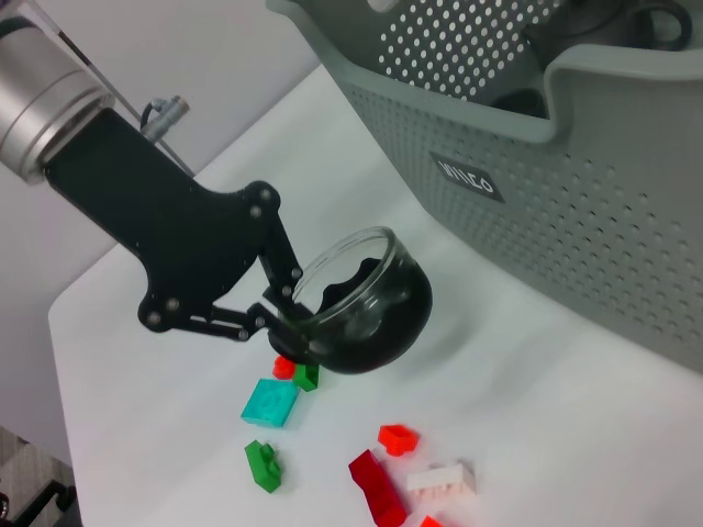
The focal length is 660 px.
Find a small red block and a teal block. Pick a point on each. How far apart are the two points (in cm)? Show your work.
Small red block: pixel (399, 439), depth ≈ 36.5 cm
Teal block: pixel (271, 401), depth ≈ 44.7 cm
Offset across the image ≈ 8.0 cm
Depth offset = 44.7 − 36.5 = 8.2 cm
Total distance = √(offset across the image² + depth offset²) = √(8.0² + 8.2²) = 11.5 cm
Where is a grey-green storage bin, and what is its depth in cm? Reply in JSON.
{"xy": [579, 200], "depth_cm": 26.1}
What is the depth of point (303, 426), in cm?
43.0
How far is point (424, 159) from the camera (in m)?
0.374
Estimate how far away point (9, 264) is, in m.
0.757
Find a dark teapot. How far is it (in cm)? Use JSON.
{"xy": [609, 22], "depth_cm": 46.9}
